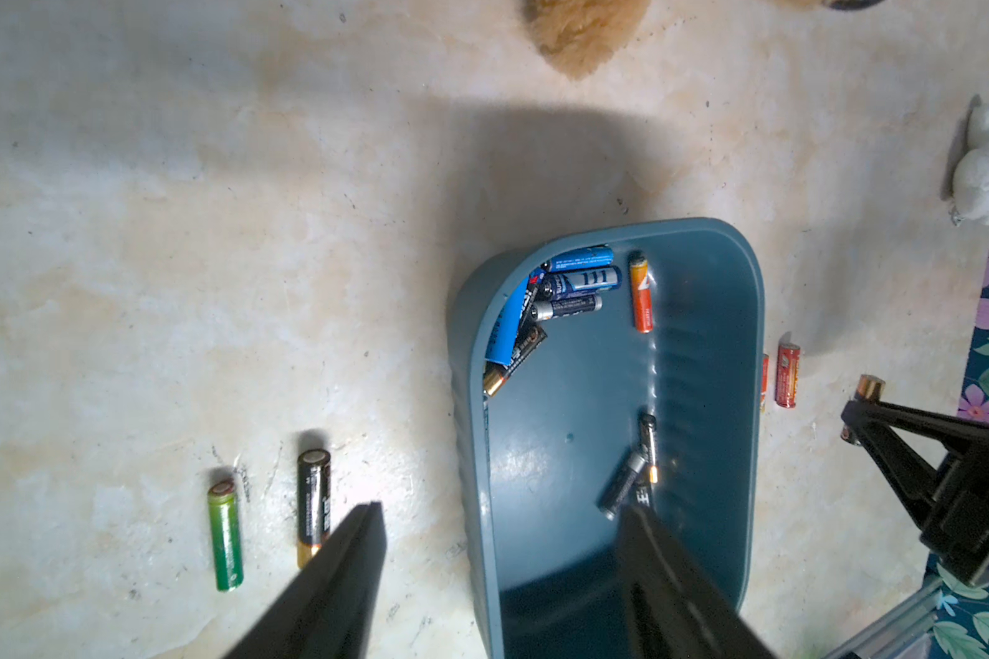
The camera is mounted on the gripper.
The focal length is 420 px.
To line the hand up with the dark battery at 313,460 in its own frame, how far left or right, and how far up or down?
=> 8.7 centimetres left, 5.9 centimetres down
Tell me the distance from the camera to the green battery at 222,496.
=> 17.2 centimetres
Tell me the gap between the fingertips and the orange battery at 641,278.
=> 18.2 centimetres
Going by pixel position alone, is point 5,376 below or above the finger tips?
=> above
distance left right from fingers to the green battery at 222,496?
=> 11.9 centimetres left
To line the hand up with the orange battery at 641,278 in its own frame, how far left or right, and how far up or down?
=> 7.8 centimetres right, 2.1 centimetres down
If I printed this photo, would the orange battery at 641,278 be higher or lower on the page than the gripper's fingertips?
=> higher
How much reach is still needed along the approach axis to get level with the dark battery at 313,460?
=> 7.0 centimetres
